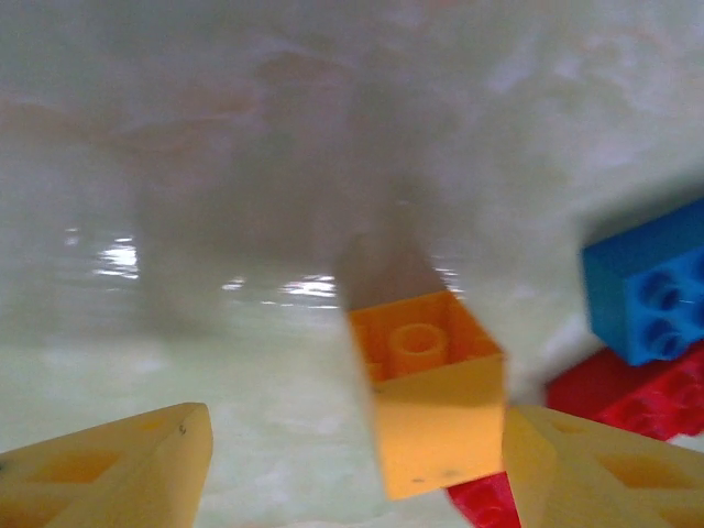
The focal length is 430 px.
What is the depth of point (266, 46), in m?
0.089
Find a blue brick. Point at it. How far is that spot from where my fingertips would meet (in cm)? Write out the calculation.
Where the fingertips would meet: pixel (356, 398), depth ≈ 9.5 cm
Blue brick: pixel (644, 274), depth ≈ 11.1 cm
Ahead = object depth - fingertip depth = 11.1 - 9.5 = 1.6 cm
Right of the fingertips ≈ 7.5 cm
Down from the fingertips ≈ -2.7 cm
Straight-line distance = √(ahead² + right² + down²) = √(1.6² + 7.5² + (-2.7)²) = 8.1 cm
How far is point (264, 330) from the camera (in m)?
0.117
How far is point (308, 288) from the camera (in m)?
0.114
